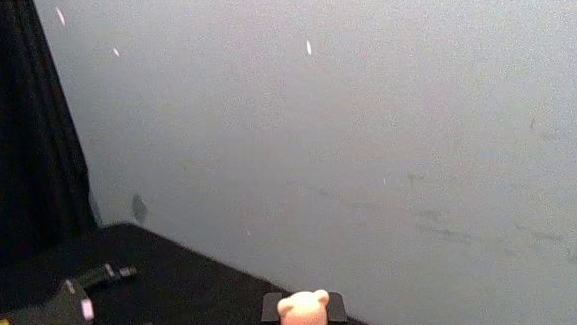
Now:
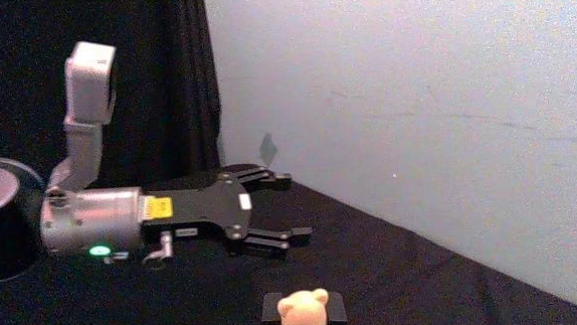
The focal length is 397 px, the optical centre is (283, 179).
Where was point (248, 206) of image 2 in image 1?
[91, 314]
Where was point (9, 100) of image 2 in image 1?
out of view
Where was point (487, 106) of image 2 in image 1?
[306, 179]
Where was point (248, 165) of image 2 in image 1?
[122, 224]
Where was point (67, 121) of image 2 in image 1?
out of view
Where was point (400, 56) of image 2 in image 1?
[236, 133]
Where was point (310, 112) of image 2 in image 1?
[171, 176]
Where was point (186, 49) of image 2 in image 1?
[41, 113]
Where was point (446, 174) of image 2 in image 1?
[287, 233]
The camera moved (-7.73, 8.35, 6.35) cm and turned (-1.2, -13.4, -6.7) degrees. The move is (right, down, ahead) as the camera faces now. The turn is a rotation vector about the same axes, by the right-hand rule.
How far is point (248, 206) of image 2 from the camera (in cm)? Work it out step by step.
Same point in image 1: (91, 314)
Lens distortion: small
Without the rotation = (91, 314) rotated by (1.2, 13.4, 6.7) degrees = (184, 278)
Disparity in y = 278 - 206 = 72 px
Pixels from centre = 278 - 179 = 99 px
Depth = (focal length × move down - pixels from centre × move ahead) / disparity = (397 × 8.35 - 99 × 6.35) / 72 = (3314.95 - 628.65) / 72 = 2686.3 / 72 = 37.3 cm
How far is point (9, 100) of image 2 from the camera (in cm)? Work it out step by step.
Same point in image 1: out of view, so can't triangulate
Depth by eye ≈ 79.4 cm
